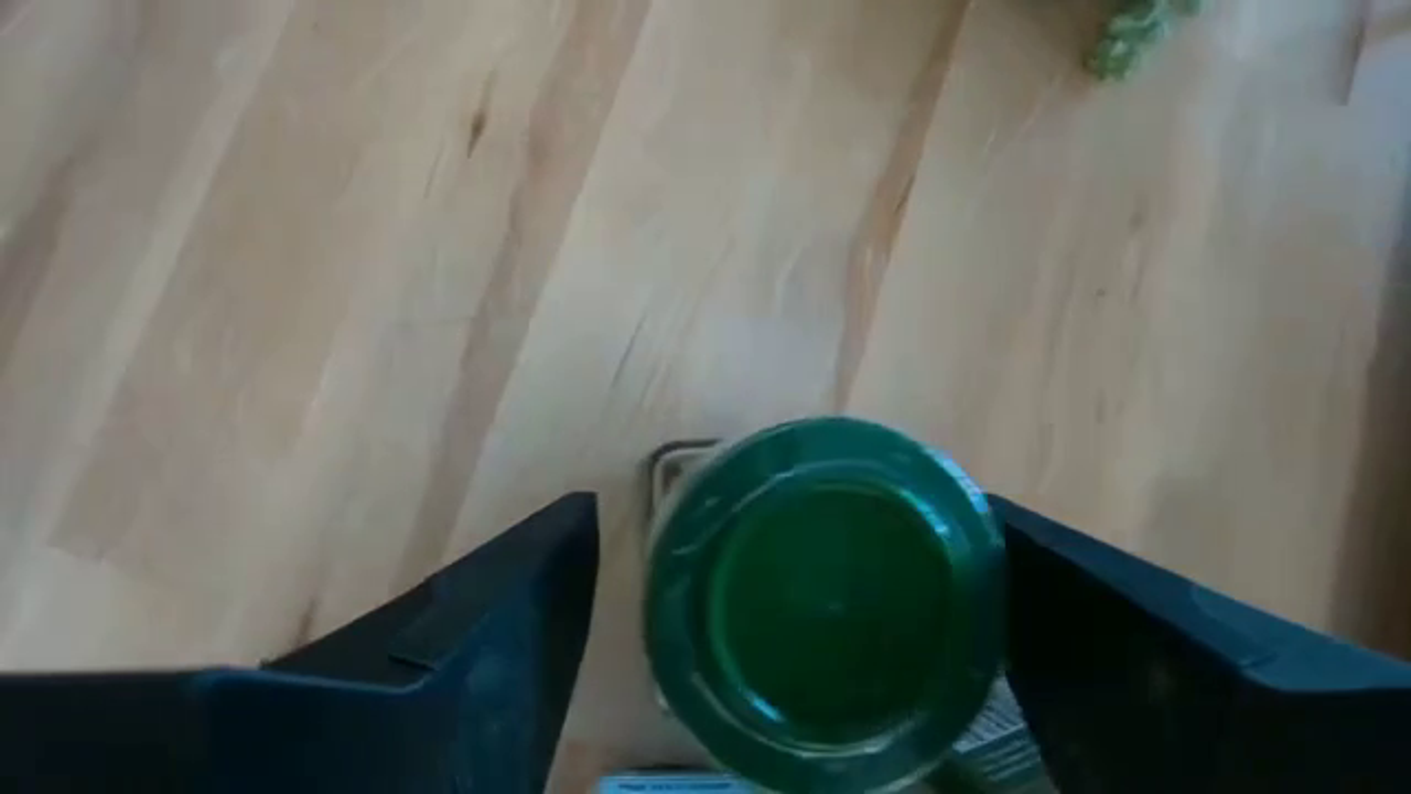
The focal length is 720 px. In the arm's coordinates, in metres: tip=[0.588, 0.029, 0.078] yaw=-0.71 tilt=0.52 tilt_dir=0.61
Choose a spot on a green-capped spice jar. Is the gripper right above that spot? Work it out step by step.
Green-capped spice jar: at (825, 563)
Going straight down, the gripper lands at: (787, 518)
Offset right in the image ≈ -0.001 m
Offset up in the image ≈ -0.005 m
Image right, in the arm's axes = (cos(yaw), sin(yaw)) = (cos(-0.71), sin(-0.71)) = (0.758, -0.652)
Image up, in the arm's axes = (-sin(yaw), cos(yaw)) = (0.652, 0.758)
Move = offset right × image right + offset up × image up = -0.001 × (0.758, -0.652) + (-0.005) × (0.652, 0.758) = (-0.004, -0.003) m
New position = tip + move = (0.588, 0.029) + (-0.004, -0.003) = (0.584, 0.026) m
Length of the move = √((-0.004)² + (-0.003)²) = 0.005 m
Lined up (within 0.02 m)? 0.005 < 0.02, so yes
